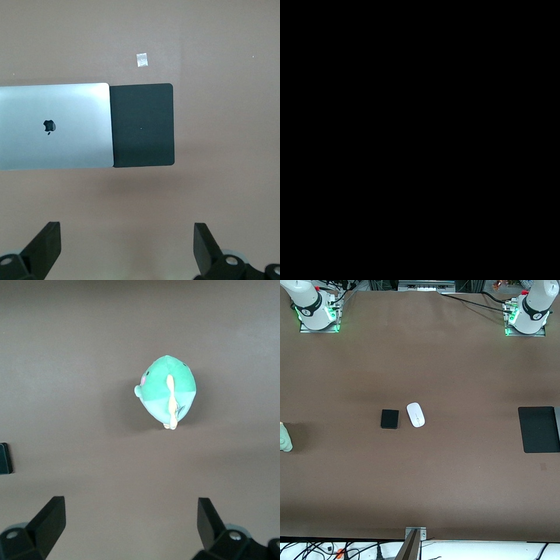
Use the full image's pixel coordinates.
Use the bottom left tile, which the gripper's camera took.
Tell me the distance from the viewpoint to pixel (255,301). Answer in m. About 0.526 m.
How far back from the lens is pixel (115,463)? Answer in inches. It's about 23.6 in away.
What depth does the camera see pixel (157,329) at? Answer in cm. Roughly 54.8 cm from the viewpoint.
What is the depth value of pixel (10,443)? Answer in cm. Estimated at 60.8 cm.
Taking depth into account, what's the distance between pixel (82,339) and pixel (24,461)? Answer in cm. About 35.5 cm apart.
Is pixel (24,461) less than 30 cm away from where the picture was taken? No
